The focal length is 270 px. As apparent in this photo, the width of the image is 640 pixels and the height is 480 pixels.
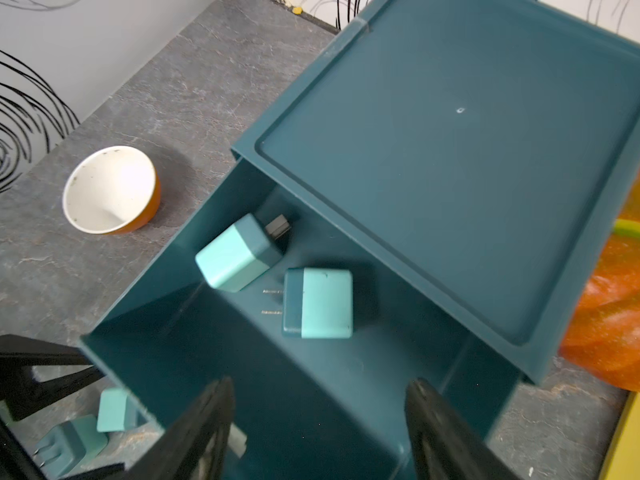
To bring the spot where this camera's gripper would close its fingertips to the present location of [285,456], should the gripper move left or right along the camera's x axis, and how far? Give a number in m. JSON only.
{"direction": "left", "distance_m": 0.022}

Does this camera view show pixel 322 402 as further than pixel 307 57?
No

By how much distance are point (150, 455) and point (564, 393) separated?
418 millimetres

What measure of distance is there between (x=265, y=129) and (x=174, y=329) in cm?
14.4

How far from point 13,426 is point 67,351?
226mm

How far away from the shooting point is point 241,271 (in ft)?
0.567

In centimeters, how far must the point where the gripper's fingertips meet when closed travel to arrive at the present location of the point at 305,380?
9.4

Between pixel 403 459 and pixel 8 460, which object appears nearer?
pixel 403 459

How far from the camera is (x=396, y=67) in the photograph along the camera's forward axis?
0.169 meters

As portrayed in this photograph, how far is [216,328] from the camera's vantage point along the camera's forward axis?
0.634ft

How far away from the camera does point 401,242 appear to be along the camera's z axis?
0.448 feet

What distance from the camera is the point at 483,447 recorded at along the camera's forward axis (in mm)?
64

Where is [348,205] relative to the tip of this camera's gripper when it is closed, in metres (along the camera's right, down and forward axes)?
(0.015, -0.067, 0.048)

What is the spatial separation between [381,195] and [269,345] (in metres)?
0.123

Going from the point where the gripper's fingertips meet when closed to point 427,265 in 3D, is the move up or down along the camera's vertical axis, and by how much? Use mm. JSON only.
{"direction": "up", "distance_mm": 38}

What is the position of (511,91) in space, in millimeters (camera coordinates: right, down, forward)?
(114, -83, 160)

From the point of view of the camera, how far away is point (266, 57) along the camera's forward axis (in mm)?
477

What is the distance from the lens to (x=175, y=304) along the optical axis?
19.0 cm

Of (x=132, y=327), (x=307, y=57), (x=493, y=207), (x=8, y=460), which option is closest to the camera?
(x=493, y=207)

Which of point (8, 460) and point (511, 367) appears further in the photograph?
point (8, 460)

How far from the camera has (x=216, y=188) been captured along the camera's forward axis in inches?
6.23

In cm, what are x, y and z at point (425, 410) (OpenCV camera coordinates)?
(3.2, 4.8, 8.2)

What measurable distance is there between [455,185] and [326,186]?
0.227 feet

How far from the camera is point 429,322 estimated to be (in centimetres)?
18.6

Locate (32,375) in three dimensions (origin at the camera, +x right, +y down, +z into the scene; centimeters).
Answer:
(-22.5, 9.9, 20.8)

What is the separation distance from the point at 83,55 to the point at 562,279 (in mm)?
692

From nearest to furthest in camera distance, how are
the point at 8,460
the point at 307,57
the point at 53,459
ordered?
the point at 53,459 → the point at 8,460 → the point at 307,57
